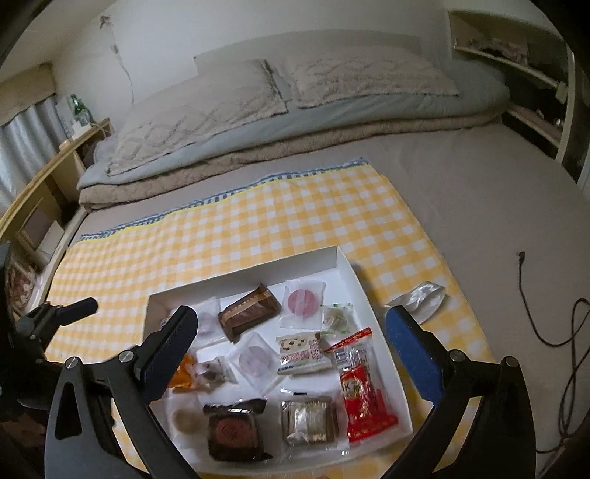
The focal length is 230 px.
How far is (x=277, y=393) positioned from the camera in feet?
0.748

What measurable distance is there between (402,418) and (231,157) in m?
0.701

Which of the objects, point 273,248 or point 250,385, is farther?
point 273,248

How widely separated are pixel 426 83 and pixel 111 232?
114.1 centimetres

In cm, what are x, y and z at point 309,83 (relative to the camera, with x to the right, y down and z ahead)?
(6.5, -50.6, 59.4)

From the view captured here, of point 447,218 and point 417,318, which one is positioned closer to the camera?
point 417,318

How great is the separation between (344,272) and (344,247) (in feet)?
0.199

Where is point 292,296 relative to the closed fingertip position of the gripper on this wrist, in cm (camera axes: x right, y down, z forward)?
(0.4, 3.9, 18.5)

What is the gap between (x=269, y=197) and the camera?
0.462 meters

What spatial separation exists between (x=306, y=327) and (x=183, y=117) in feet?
2.416

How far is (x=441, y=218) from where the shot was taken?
14.28 inches

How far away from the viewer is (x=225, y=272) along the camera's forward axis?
14.49 inches

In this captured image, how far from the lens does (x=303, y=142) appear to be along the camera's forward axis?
61.8 cm

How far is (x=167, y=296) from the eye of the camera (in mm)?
310

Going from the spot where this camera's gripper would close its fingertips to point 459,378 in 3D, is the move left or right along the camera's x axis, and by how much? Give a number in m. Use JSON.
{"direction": "right", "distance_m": 0.054}

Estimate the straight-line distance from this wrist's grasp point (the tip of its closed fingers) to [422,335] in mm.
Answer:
76

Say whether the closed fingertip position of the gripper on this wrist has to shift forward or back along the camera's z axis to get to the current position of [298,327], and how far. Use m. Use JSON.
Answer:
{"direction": "forward", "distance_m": 0.153}

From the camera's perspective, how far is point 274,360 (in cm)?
25.7

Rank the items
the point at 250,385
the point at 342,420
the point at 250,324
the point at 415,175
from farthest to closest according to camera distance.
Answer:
the point at 415,175 → the point at 250,324 → the point at 250,385 → the point at 342,420

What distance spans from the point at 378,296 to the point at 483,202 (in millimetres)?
354

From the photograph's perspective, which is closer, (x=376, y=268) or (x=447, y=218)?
(x=376, y=268)

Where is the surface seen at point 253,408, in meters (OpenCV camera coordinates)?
(-0.039, 0.182, 0.199)

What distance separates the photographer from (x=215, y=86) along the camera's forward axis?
2.123 feet

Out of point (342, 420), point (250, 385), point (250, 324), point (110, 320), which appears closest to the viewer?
point (342, 420)

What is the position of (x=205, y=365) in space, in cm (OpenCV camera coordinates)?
(-11.0, 16.1, 25.2)

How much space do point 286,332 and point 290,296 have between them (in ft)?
0.176

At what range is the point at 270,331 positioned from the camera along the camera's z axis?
0.286 m
